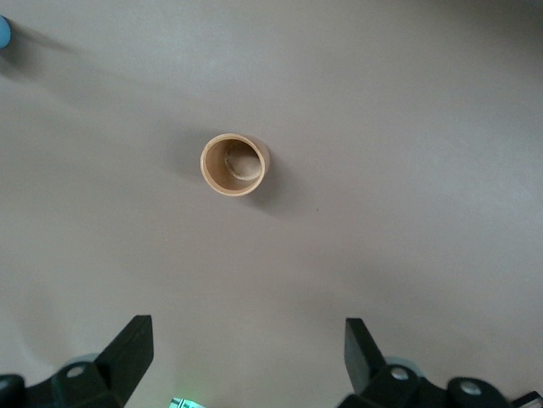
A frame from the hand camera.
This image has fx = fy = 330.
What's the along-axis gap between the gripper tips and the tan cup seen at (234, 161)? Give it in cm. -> 37.9
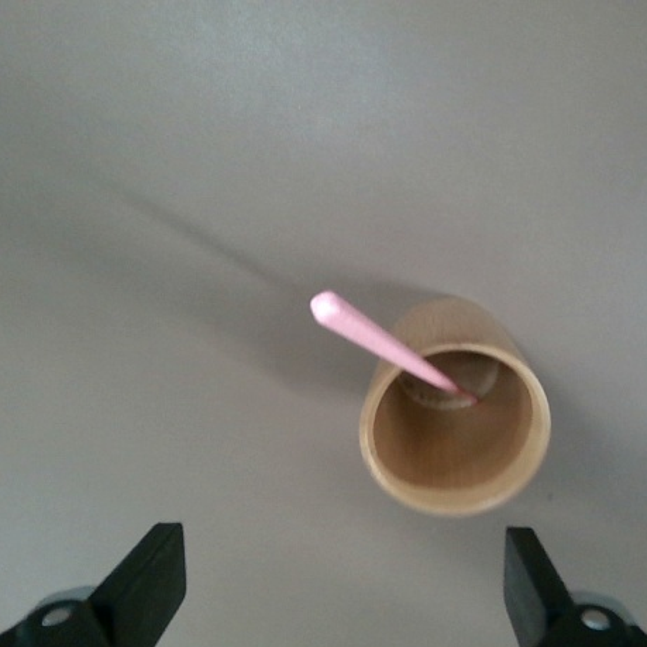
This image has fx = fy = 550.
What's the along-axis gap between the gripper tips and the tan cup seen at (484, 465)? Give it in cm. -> 10.8
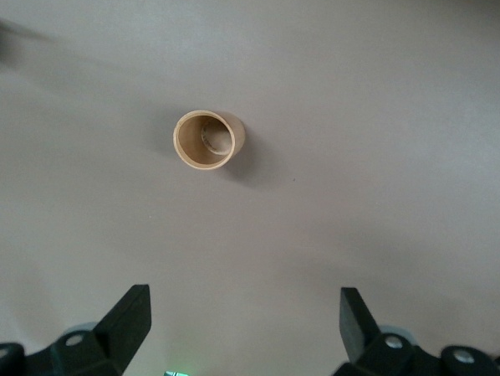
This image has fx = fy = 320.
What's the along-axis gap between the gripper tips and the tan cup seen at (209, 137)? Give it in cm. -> 39.0
